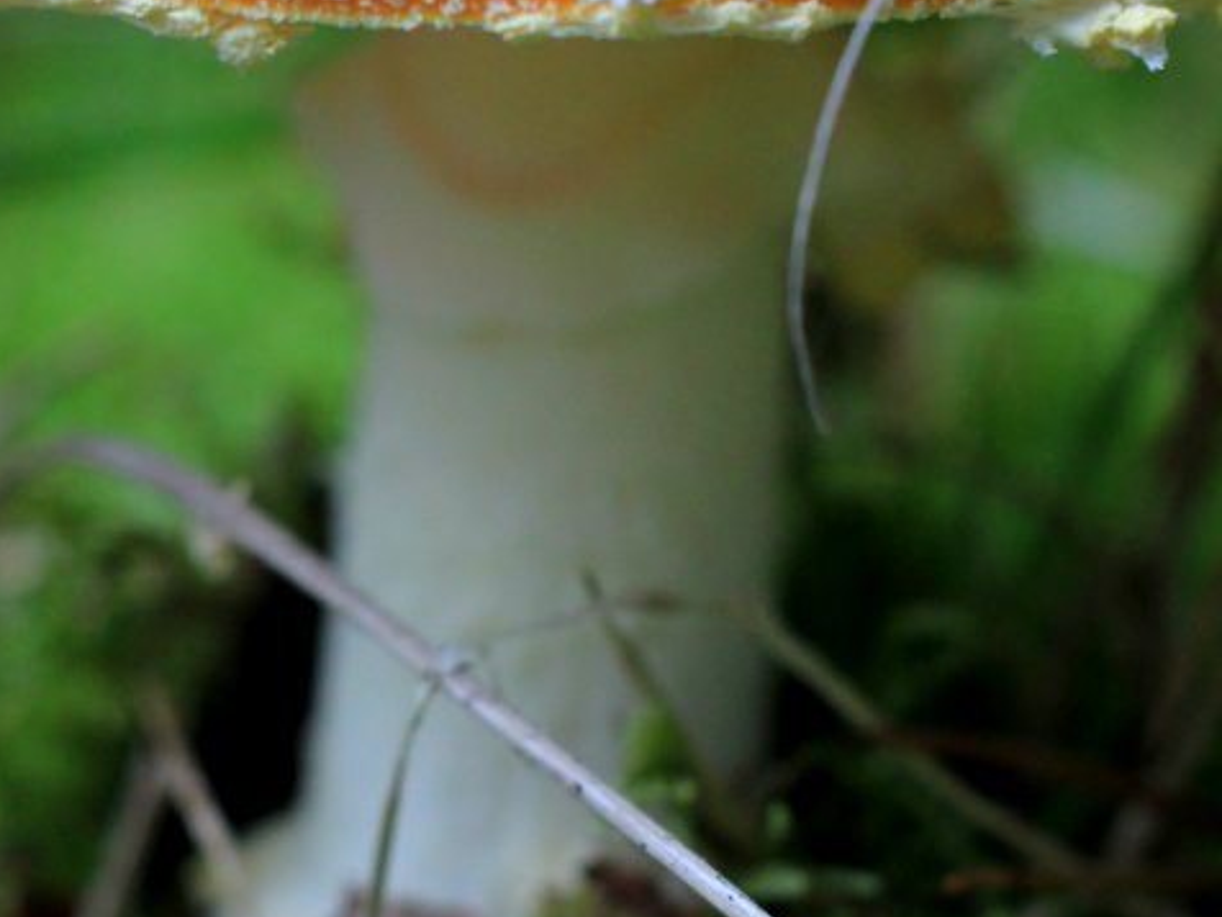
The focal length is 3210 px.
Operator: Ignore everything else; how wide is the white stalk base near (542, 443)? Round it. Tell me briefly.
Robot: Best guess: 0.03 m.
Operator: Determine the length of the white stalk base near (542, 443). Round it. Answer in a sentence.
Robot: It's about 0.07 m long.
